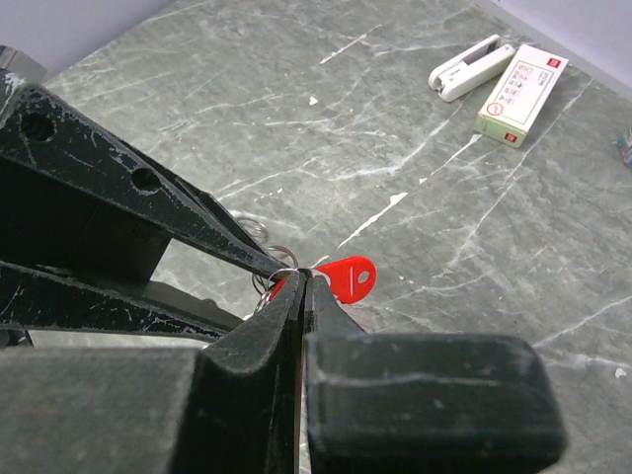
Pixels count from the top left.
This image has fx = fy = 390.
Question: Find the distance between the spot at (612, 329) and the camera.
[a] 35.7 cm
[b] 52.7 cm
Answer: a

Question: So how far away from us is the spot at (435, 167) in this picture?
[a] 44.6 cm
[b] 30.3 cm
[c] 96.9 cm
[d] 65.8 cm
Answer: a

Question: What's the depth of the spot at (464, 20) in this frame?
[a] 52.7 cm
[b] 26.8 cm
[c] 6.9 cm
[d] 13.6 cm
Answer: a

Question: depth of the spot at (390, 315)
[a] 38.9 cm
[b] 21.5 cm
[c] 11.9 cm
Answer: a

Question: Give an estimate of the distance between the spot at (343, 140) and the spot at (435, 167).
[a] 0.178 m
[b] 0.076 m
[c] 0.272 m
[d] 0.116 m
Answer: d

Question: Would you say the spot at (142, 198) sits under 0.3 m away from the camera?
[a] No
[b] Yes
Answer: b

